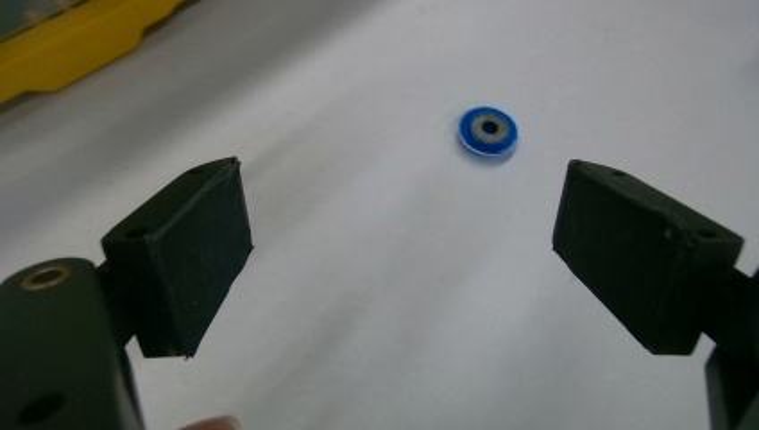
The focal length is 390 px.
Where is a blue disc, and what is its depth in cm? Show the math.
Position in the image: (486, 126)
Endpoints: (460, 132), (516, 132)
Span in pixels = 516 − 460 = 56 px
True span ≈ 2.7 cm
Distance from the camera = focal length × true span / span in pixels = 390 × 2.7 / 56 = 18.8 cm
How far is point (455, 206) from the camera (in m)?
0.18
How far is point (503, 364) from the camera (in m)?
0.15
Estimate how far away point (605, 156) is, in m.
0.19
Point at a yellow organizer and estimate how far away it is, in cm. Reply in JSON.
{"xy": [61, 49], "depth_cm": 19.2}
